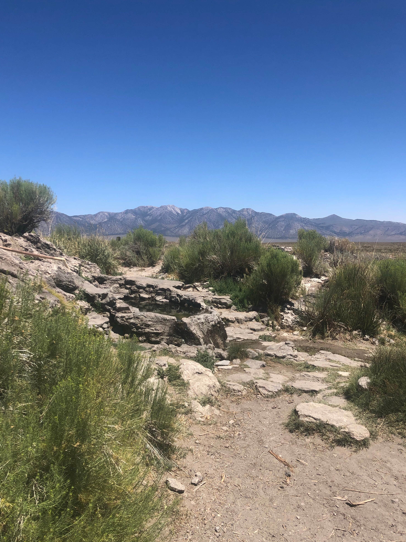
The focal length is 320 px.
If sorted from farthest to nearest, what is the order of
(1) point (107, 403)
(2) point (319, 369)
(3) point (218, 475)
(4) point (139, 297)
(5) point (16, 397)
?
1. (4) point (139, 297)
2. (2) point (319, 369)
3. (3) point (218, 475)
4. (1) point (107, 403)
5. (5) point (16, 397)

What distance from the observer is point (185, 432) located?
11.0 feet

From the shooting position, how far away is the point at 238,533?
88.5 inches

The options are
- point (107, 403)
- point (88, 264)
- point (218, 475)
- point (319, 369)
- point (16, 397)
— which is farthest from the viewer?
point (88, 264)

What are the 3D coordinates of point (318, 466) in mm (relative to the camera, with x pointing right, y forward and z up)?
(1043, 2913, -1767)

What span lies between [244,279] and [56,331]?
863cm

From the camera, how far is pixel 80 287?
8.74 metres

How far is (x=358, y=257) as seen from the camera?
9.18 metres

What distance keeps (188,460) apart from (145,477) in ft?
2.51

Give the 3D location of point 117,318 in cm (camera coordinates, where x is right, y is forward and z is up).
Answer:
(-199, 748, -111)

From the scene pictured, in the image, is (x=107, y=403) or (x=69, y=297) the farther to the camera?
(x=69, y=297)

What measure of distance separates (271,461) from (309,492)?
480mm

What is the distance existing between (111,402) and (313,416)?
7.69 feet

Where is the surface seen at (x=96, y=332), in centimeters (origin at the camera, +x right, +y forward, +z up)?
(-112, 337, -65)

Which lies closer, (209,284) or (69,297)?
(69,297)

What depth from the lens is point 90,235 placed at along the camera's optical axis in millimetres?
16861

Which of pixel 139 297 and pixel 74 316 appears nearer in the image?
pixel 74 316

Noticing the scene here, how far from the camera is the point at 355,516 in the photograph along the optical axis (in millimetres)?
2355

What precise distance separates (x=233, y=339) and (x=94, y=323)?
10.00 feet

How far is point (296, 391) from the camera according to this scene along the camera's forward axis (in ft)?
14.5

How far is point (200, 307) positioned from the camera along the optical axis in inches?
367

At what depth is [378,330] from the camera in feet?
23.9

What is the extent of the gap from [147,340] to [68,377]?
201 inches
